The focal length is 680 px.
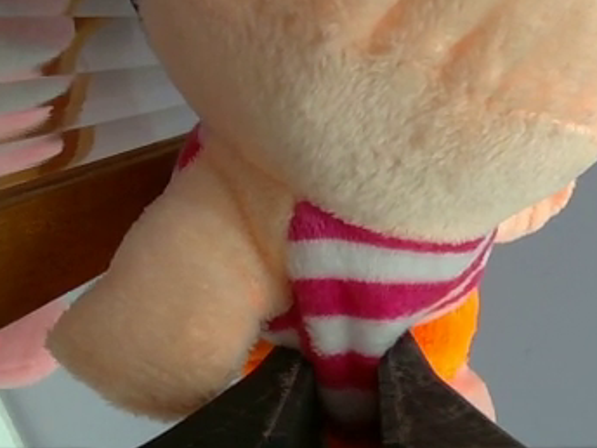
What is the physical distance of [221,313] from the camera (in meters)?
0.11

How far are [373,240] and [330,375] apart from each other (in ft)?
0.09

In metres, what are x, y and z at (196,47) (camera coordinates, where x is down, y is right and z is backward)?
(-0.024, -0.014, -0.098)

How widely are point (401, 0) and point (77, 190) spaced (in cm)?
7.9

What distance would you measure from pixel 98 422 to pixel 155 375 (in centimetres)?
40.1

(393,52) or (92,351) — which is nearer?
(393,52)

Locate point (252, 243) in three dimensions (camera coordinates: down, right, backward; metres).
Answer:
(0.003, -0.007, -0.108)

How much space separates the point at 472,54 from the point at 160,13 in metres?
0.04

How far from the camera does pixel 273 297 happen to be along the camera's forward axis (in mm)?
111

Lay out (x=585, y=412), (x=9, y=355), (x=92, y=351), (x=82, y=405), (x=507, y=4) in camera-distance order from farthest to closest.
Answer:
(x=82, y=405) → (x=585, y=412) → (x=9, y=355) → (x=92, y=351) → (x=507, y=4)

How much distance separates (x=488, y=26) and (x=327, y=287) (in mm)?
45

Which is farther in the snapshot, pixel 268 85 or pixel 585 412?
pixel 585 412

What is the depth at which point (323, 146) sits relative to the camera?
96 millimetres

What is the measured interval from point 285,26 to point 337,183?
2.2 centimetres

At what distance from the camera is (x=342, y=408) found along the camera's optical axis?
0.388 ft

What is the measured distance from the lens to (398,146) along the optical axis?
9.4cm

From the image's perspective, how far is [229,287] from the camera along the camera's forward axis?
0.11 meters

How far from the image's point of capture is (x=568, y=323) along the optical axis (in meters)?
0.32

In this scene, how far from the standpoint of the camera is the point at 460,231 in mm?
104

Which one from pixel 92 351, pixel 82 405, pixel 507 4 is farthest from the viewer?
pixel 82 405

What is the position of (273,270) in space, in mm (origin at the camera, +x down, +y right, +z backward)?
(7, -4, -109)

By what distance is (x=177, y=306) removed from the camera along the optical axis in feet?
0.35

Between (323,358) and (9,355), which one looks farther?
(9,355)
